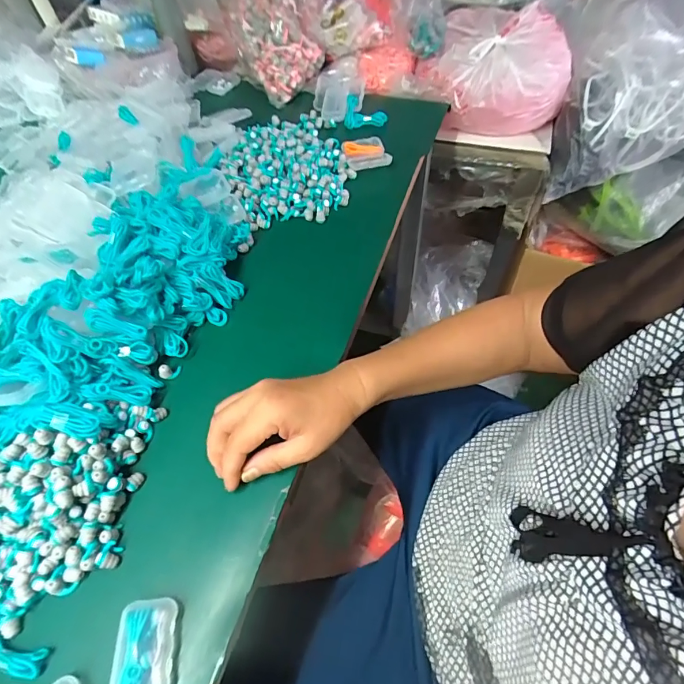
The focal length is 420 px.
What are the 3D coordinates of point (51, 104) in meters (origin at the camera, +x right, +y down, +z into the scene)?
(-0.471, -0.385, 0.681)

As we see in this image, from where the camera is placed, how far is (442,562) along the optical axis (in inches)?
14.30

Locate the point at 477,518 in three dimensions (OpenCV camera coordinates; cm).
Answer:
(11.3, 14.8, 35.2)

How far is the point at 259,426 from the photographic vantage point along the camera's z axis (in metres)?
0.31

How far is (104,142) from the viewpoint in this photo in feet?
1.78

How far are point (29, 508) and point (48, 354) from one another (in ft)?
0.38

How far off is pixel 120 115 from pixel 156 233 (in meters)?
0.24

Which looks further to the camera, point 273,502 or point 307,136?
point 307,136

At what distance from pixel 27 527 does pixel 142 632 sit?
0.12 metres

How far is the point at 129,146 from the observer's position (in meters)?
0.54

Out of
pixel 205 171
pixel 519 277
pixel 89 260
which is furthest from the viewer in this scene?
pixel 519 277

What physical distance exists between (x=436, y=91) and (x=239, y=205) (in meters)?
0.41

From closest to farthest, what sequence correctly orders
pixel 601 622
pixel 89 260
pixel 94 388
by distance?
pixel 601 622 → pixel 94 388 → pixel 89 260

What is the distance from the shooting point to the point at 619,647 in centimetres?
20.6

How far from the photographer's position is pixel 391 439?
1.854ft

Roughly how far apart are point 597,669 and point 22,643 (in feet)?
1.17

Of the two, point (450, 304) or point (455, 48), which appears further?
point (450, 304)

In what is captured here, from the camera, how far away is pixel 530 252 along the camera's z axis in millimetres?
865

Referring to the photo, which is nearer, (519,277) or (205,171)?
(205,171)

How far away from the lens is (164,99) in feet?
2.05

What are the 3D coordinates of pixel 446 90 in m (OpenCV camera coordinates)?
(0.167, -0.401, 0.670)

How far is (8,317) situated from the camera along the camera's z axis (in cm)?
34.3

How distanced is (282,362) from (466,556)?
0.34 m
